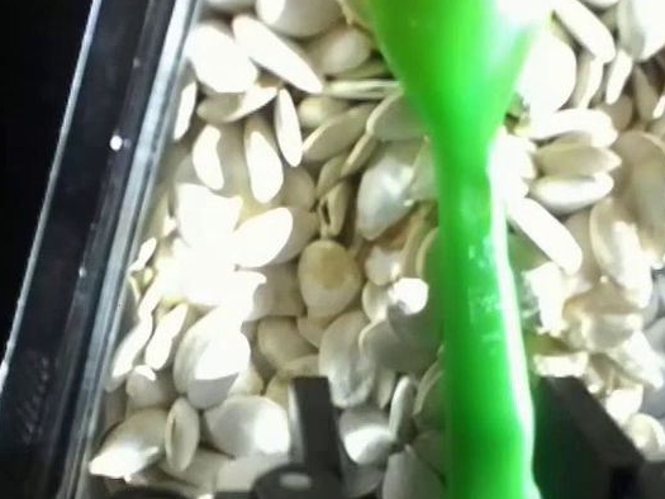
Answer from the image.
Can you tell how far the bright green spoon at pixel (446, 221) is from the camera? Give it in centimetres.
Depth: 17.2 centimetres.

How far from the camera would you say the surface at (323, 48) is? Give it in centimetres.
Around 16.4 centimetres.

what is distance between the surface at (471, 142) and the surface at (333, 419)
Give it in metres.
They're about 0.056 metres apart.

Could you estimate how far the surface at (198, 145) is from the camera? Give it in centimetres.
It's about 16.1 centimetres away.

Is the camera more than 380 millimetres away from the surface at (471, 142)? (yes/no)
no

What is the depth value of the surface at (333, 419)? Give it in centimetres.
It's about 14.6 centimetres away.

